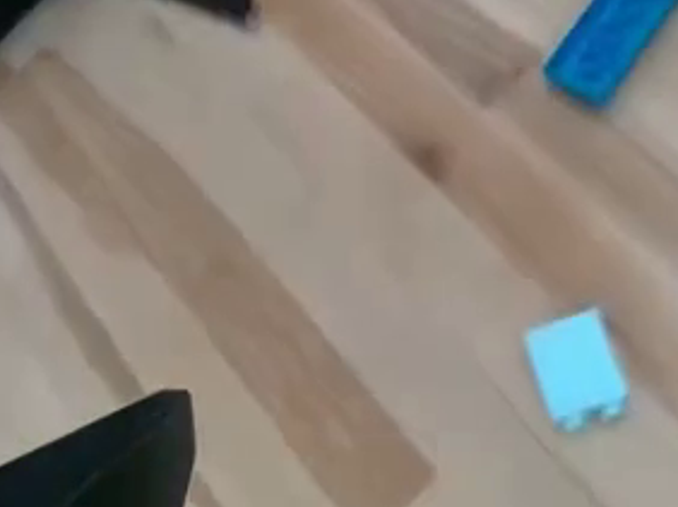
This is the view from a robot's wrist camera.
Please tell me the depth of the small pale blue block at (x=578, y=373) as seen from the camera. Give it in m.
approx. 0.318 meters
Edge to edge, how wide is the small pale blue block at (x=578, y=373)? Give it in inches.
approx. 1.3 inches
